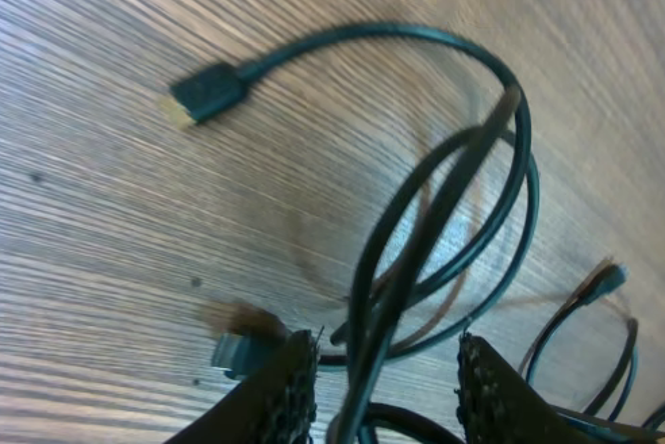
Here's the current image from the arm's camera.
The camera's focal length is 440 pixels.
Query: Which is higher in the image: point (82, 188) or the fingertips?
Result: Point (82, 188).
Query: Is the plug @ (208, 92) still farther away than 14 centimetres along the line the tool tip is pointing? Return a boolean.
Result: False
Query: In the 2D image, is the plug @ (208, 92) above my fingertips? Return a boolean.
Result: True.
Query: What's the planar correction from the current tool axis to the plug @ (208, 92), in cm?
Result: Left 6.1 centimetres, then up 4.1 centimetres.
